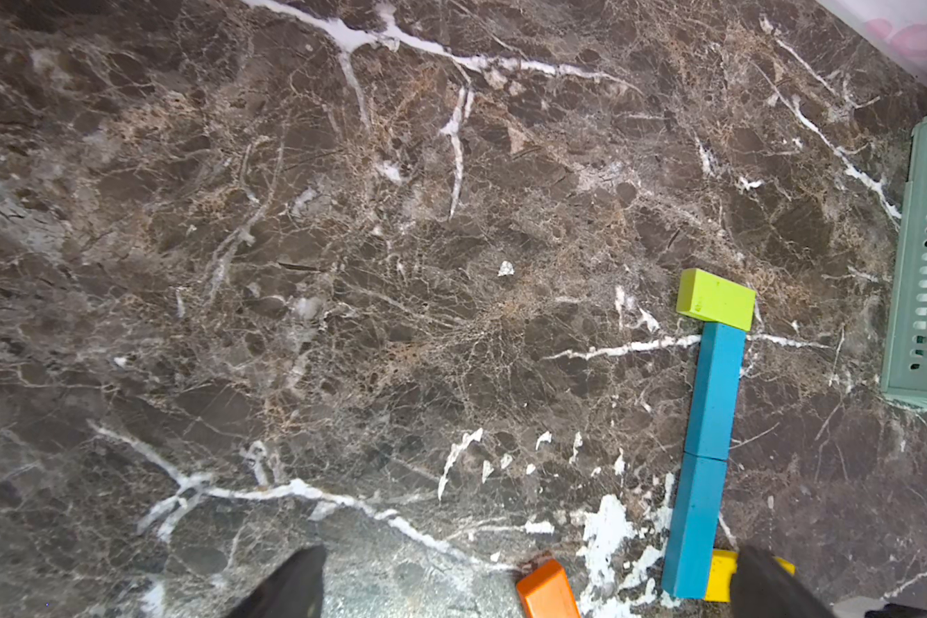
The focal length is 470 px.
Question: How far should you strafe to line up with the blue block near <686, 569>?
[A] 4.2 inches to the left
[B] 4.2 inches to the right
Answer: B

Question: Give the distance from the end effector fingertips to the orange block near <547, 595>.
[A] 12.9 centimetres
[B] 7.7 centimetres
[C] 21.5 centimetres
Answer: C

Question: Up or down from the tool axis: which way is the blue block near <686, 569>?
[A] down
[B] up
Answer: A

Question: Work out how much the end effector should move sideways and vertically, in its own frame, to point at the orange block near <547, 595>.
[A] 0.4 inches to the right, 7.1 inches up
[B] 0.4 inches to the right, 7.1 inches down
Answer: B

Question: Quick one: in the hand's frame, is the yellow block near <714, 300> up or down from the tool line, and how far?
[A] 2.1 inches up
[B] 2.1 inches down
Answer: B

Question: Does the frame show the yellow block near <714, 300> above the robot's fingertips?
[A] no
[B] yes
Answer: B

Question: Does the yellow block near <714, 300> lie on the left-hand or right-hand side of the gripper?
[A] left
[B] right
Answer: B

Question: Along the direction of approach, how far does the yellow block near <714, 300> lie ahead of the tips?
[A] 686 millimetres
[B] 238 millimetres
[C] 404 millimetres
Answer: B

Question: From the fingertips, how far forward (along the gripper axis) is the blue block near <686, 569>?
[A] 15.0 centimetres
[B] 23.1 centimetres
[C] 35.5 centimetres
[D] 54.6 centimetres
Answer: A

